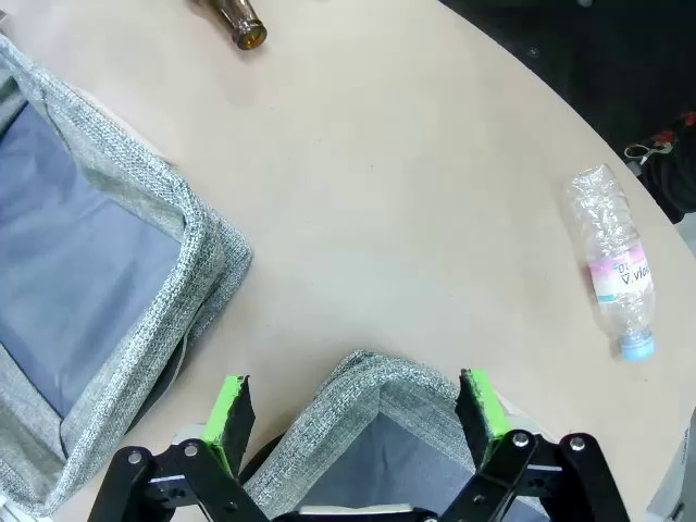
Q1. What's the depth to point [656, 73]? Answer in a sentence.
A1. I'd say 0.273 meters.

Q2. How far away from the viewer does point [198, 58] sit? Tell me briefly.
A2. Estimated at 0.285 meters.

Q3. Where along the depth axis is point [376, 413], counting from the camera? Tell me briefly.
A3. 0.260 meters from the camera.

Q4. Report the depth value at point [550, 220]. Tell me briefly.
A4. Estimated at 0.309 meters.

